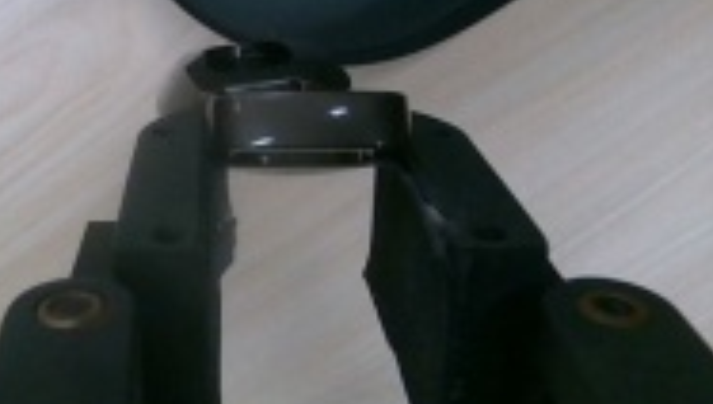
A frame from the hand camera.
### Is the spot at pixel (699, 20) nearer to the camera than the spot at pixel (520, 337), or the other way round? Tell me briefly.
That would be the spot at pixel (520, 337).

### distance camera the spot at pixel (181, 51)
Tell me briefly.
Roughly 280 mm from the viewpoint.

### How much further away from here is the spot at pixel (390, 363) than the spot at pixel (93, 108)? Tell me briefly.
It's 50 mm farther away.

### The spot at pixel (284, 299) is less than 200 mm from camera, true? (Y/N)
N

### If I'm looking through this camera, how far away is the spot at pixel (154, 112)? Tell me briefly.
It's about 284 mm away.

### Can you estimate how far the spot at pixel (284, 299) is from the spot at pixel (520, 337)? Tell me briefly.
Approximately 237 mm.

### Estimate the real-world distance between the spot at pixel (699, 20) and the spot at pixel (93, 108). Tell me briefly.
I get 218 mm.

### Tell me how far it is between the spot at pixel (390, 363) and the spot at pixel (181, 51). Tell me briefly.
About 144 mm.

